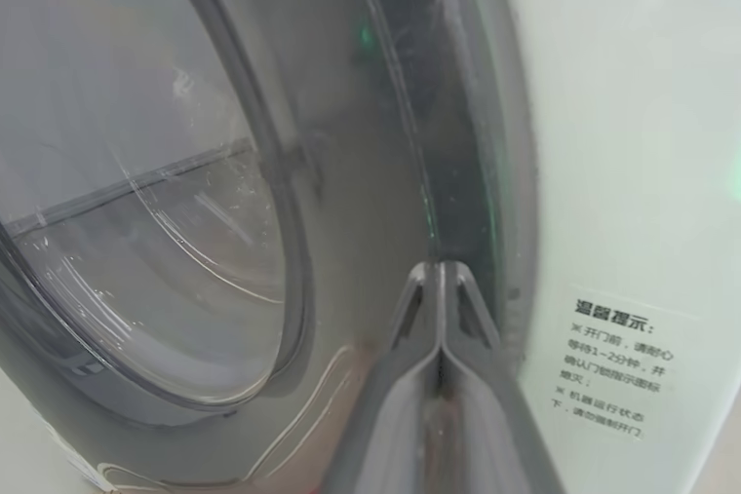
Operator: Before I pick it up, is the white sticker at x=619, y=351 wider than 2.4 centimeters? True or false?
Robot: true
